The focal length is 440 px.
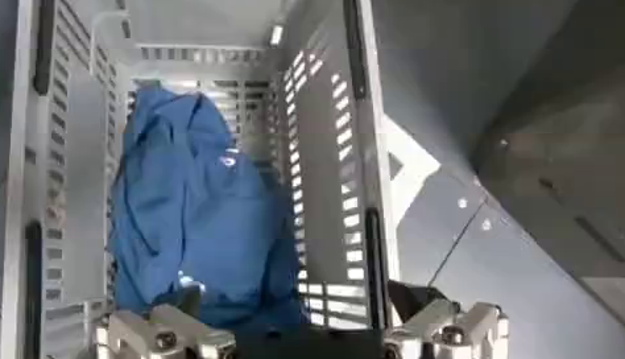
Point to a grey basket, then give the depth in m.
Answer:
[54, 180], 0.360 m

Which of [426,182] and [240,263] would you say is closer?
[240,263]

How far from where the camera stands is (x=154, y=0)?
458mm

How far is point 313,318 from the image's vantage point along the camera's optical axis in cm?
48.9

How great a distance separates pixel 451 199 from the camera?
25.66 inches

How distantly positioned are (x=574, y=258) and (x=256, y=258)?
0.452 m

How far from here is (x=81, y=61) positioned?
0.428m

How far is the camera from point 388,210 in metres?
0.368

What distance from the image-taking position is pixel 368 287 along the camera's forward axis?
373 mm

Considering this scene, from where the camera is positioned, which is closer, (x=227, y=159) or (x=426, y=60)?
(x=227, y=159)

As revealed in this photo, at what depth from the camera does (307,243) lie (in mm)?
506

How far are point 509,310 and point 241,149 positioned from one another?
442 millimetres

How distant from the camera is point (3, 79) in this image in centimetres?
53.5

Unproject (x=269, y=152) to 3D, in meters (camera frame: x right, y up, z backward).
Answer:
(-0.060, 0.037, -0.595)

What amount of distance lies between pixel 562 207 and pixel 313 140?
0.340 metres

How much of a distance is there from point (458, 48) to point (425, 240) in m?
0.317

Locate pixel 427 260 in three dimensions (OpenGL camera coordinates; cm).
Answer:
(16.0, -11.4, -62.1)

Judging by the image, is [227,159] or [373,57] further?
[227,159]
